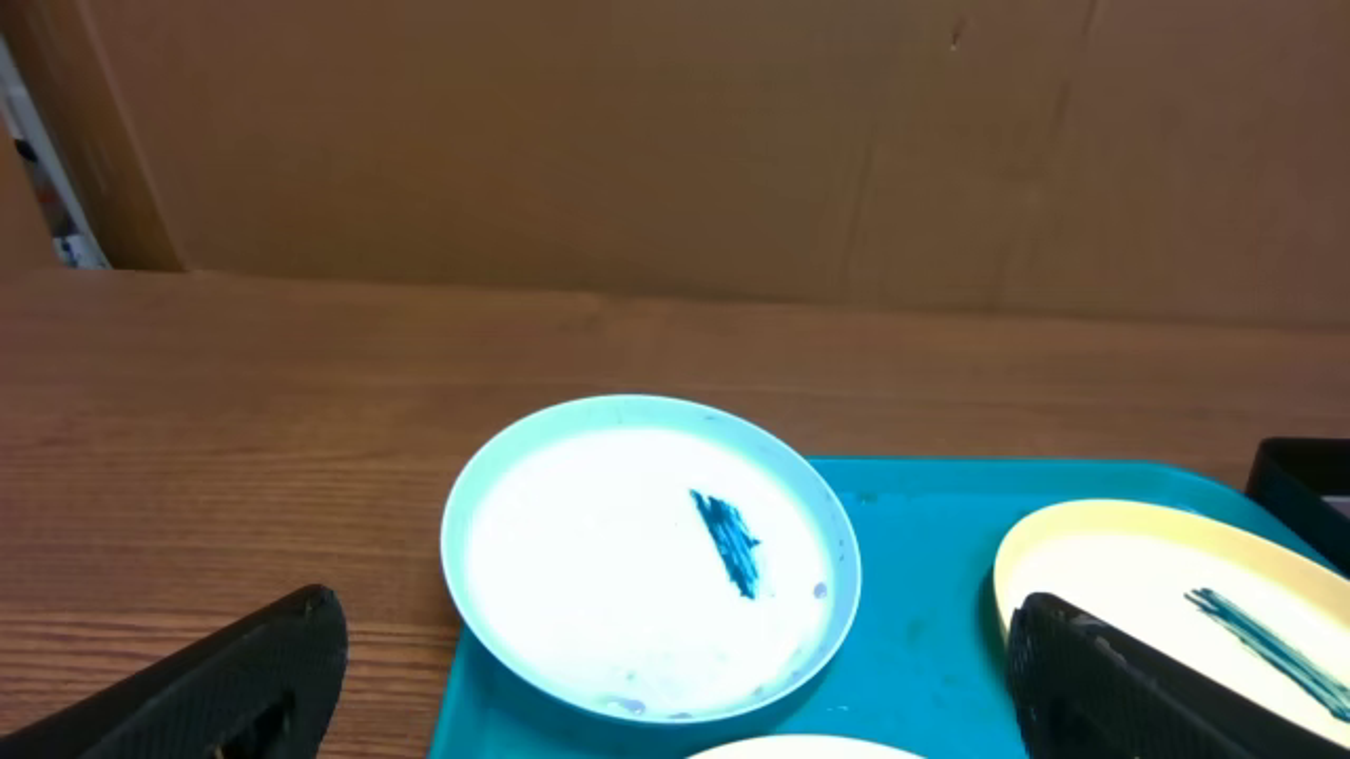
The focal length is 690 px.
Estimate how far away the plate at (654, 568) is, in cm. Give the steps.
True size ≈ 18.0 cm
Opposite edges: (444, 559), (857, 559)
Apparent size = 857 − 444 = 413 px
Distance from the camera = focal length × true size / apparent size = 690 × 18.0 / 413 = 30.1 cm
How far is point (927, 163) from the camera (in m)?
0.561
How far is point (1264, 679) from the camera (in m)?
0.285
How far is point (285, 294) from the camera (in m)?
0.577
